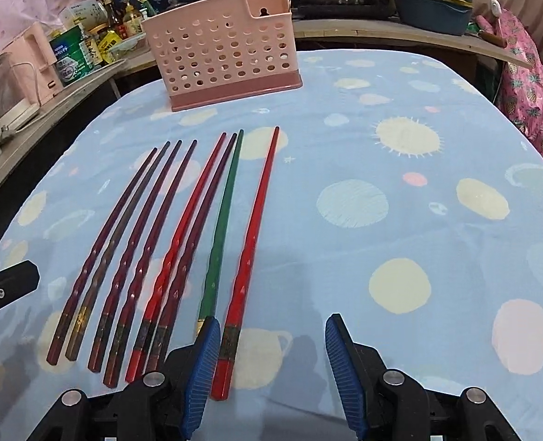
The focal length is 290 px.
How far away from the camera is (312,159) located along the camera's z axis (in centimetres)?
23.4

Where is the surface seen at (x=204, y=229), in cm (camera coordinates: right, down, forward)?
(-4.7, 0.6, 19.9)

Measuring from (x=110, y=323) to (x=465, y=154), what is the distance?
0.312m

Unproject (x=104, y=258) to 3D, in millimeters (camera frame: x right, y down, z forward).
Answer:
(-131, 26, 198)

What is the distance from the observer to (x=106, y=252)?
7.94 inches

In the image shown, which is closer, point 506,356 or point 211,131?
point 506,356

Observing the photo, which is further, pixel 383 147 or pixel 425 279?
pixel 383 147

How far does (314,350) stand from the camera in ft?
0.425

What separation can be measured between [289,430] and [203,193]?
0.181m

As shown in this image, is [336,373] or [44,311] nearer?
[336,373]

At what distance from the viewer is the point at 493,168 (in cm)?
19.6

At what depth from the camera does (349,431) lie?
9.8cm

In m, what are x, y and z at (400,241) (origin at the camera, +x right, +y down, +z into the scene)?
(0.079, 0.011, 0.164)

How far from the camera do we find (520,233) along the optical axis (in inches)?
5.84

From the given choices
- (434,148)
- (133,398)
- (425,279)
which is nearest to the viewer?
(133,398)

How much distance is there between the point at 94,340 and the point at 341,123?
0.278 metres

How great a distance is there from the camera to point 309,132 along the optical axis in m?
0.264

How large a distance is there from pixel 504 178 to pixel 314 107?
0.208 m

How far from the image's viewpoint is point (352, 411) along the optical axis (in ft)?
0.228

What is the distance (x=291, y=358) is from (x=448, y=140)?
0.781 feet

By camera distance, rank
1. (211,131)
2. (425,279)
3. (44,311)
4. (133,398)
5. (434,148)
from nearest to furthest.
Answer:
(133,398) < (425,279) < (44,311) < (434,148) < (211,131)

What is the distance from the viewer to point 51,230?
9.62 inches

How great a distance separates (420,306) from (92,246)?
0.247 meters
